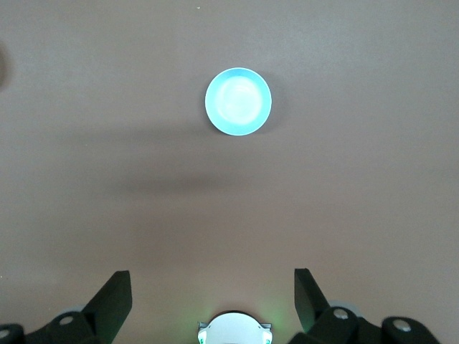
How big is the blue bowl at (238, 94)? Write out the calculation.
Actual size: about 12.2 cm
Edge pixels: (238, 67), (238, 135)
Apparent size = 135 - 67 = 68 px
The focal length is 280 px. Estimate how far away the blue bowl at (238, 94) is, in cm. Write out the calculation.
Distance = focal length * actual size / apparent size = 280 * 12.2 / 68 = 50.2 cm
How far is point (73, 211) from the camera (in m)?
0.628
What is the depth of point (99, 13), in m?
0.500
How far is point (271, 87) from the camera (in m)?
0.523
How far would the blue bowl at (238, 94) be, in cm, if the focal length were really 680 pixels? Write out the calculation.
Distance = focal length * actual size / apparent size = 680 * 12.2 / 68 = 122.0 cm
